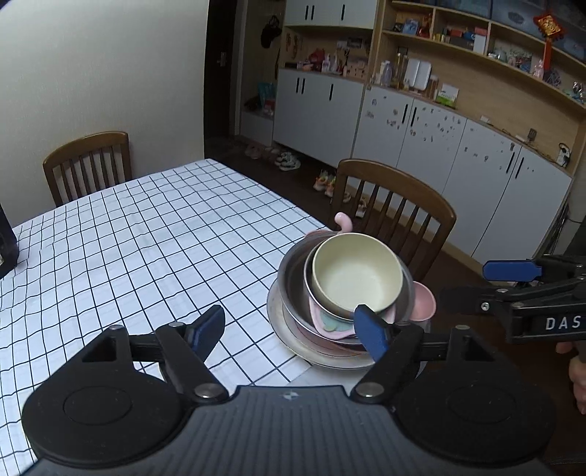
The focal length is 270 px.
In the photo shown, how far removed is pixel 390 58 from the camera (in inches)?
68.60

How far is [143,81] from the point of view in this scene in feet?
3.327

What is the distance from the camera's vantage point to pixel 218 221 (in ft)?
1.880

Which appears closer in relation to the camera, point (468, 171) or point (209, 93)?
point (468, 171)

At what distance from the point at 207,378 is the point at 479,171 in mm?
1920

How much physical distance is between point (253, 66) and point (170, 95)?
206.3cm

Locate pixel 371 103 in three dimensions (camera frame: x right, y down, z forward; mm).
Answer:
(617, -1074, 1836)

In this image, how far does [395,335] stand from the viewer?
99 millimetres

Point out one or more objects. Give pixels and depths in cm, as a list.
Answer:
- smooth round cream bowl [357, 275]: 35.9 cm

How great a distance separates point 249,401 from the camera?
0.055 m

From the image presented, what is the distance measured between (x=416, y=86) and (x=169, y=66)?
1.774 meters

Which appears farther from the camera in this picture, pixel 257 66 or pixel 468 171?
pixel 257 66

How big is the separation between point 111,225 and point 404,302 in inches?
23.31

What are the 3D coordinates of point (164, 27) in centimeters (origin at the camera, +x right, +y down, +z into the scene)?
(-60.3, -104.1, 90.4)

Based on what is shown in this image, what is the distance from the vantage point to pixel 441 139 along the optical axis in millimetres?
1553

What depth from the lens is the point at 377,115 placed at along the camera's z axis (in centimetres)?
183.7

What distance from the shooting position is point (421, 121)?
161.0 cm

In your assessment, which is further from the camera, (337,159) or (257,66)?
(257,66)
